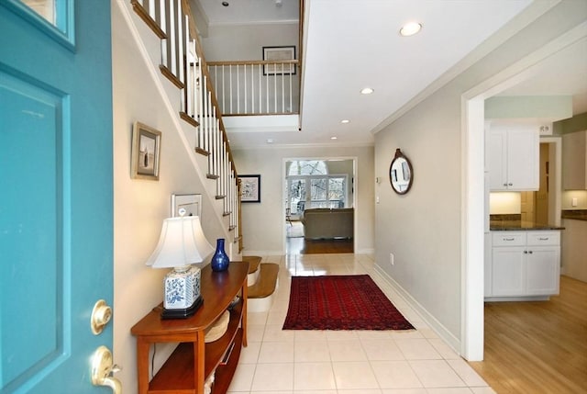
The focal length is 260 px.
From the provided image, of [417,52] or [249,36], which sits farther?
[249,36]

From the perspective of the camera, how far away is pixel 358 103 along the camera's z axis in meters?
2.96

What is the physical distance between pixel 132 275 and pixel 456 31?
93.9 inches

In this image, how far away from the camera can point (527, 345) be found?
224cm

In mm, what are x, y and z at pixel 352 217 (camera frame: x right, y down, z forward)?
(1619, 552, 7094)

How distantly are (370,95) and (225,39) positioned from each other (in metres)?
3.76

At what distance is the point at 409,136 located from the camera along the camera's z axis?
3066mm

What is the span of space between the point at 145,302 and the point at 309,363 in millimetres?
1375

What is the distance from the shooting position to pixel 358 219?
18.4 feet

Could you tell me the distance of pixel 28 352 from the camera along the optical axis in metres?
0.44

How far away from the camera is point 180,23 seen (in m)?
2.03

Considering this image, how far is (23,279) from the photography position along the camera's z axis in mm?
435

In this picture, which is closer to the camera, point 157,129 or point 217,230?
point 157,129

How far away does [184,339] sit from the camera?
1279mm

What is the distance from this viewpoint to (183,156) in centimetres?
193

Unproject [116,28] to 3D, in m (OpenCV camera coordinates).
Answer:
(-0.82, -0.78, 1.20)

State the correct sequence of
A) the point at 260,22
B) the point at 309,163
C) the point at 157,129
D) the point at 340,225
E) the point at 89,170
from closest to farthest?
the point at 89,170, the point at 157,129, the point at 260,22, the point at 340,225, the point at 309,163

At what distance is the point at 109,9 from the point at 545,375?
318 centimetres

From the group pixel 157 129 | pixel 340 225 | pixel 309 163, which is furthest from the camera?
pixel 309 163

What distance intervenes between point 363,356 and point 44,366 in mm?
2227

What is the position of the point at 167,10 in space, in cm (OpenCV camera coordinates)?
(-107, -158, 220)

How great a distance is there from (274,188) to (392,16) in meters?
4.24

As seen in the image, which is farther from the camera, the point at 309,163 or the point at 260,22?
the point at 309,163
